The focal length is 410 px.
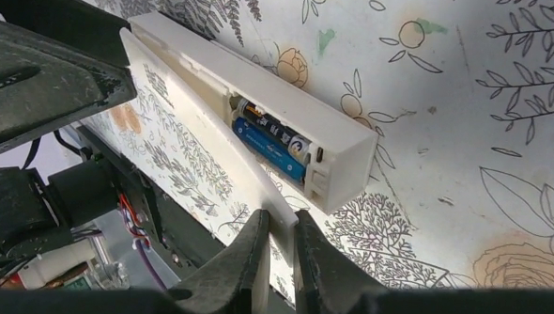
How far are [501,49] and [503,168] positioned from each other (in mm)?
33

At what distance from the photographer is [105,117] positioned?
41.7cm

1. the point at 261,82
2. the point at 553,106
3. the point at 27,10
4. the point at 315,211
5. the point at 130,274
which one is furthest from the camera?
the point at 130,274

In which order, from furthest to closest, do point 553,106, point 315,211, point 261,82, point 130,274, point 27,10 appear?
point 130,274 > point 27,10 > point 315,211 > point 261,82 > point 553,106

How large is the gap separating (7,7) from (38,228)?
0.777 ft

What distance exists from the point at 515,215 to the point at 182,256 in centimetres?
32.4

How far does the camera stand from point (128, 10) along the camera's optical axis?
26.9 cm

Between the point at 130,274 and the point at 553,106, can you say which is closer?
the point at 553,106

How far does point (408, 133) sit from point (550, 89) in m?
0.044

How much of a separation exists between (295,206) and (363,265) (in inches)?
1.75

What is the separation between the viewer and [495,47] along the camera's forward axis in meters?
0.102

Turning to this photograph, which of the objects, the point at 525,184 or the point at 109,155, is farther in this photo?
the point at 109,155

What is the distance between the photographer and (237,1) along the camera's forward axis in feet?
0.578

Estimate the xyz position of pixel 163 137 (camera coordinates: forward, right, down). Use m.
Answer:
(0.312, -0.086, -0.015)

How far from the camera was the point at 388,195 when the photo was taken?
0.152 meters

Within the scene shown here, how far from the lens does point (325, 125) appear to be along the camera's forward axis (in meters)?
0.144

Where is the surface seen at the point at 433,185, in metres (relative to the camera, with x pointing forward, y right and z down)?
(0.134, 0.052, 0.010)

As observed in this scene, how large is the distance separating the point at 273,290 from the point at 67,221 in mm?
263

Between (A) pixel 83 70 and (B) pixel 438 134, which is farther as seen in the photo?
(A) pixel 83 70

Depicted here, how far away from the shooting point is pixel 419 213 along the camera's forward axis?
0.143 metres

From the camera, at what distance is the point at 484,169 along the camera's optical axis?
117 mm

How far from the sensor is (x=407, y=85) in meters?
0.127

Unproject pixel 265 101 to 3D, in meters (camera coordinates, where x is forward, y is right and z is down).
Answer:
(0.155, -0.004, -0.021)
